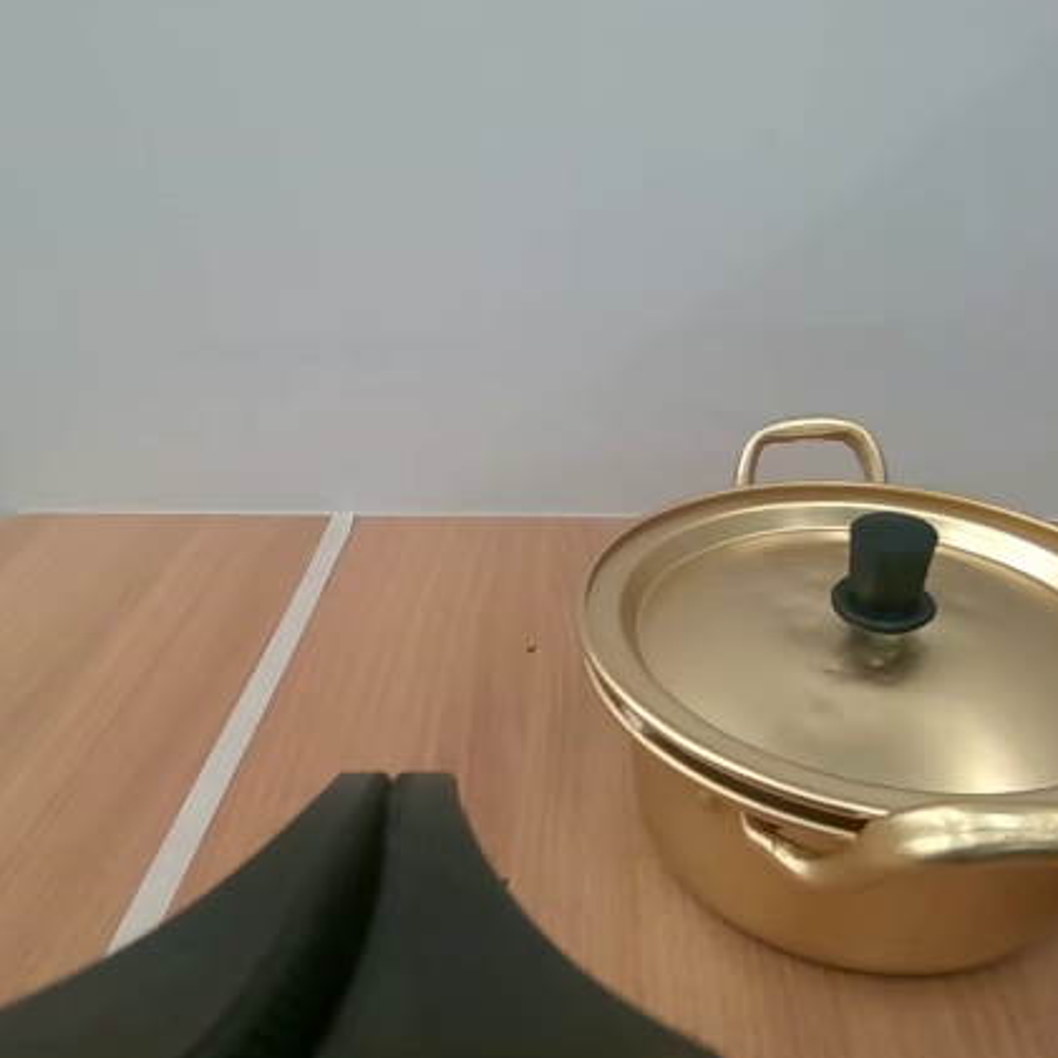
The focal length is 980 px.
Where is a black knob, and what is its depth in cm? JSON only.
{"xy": [880, 598], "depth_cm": 26.6}
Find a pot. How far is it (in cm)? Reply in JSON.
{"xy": [915, 711], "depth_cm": 24.1}
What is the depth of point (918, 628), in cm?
26.3
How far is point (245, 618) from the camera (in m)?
0.43
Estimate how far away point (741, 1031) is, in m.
0.25
